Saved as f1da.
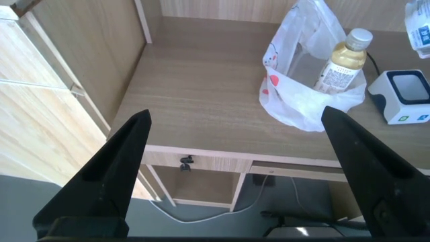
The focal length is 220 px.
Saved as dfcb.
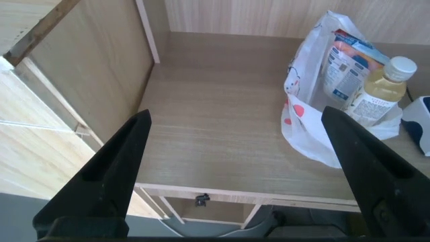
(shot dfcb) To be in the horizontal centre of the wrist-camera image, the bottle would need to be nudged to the left.
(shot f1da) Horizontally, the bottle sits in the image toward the right.
